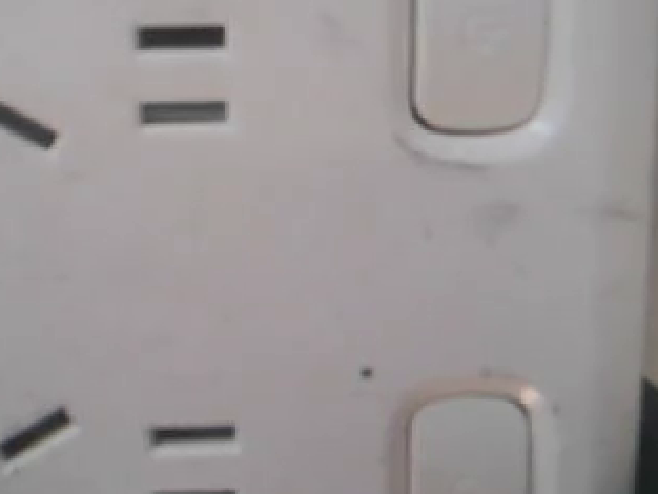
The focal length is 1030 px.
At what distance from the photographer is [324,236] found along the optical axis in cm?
7.7

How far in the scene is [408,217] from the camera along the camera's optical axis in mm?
77

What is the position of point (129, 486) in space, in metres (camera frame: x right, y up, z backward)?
(-0.016, -0.019, -0.083)

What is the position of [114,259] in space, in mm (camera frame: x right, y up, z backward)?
(-17, -1, -80)

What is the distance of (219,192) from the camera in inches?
2.96

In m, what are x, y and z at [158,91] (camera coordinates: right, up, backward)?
(-0.012, 0.011, -0.073)

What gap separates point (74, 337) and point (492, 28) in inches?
1.52

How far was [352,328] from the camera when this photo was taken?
0.08 meters

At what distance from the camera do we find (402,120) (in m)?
0.07

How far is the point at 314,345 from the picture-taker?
7.9 cm

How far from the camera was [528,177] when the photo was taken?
0.08 meters

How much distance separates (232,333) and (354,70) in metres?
0.02

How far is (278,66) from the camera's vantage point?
0.240ft

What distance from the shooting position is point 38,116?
73mm

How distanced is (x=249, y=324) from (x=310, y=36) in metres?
0.02

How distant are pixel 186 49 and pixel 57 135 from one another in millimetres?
11
